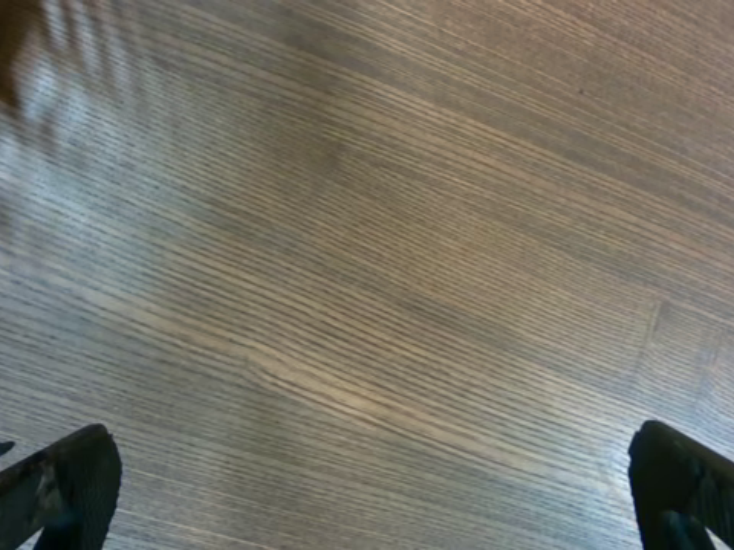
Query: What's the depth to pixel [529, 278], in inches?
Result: 8.5 inches
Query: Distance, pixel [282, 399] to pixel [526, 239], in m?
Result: 0.124 metres
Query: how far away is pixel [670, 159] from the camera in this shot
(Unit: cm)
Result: 23.6 centimetres
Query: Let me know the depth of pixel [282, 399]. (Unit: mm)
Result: 193 millimetres
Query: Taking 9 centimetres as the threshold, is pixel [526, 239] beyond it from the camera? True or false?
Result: true
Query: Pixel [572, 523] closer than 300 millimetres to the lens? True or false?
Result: true
